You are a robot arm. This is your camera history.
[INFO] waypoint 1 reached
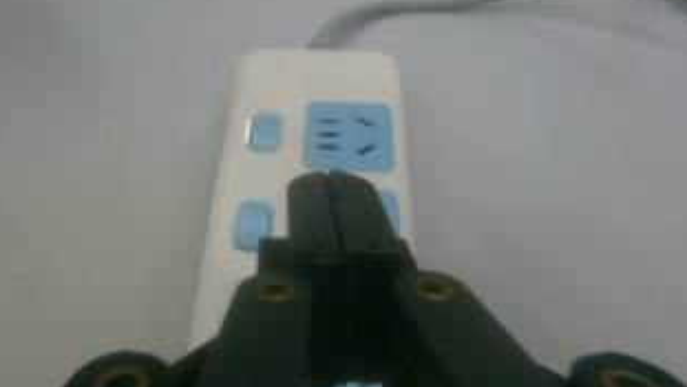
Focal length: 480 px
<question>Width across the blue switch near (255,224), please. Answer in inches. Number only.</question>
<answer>0.5</answer>
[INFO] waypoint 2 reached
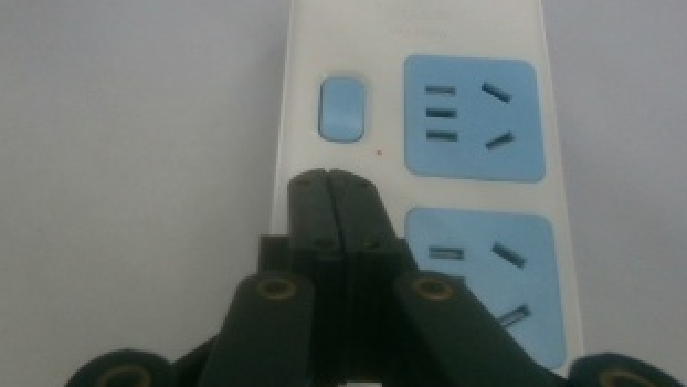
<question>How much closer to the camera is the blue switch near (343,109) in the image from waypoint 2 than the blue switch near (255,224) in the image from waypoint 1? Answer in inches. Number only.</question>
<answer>1.7</answer>
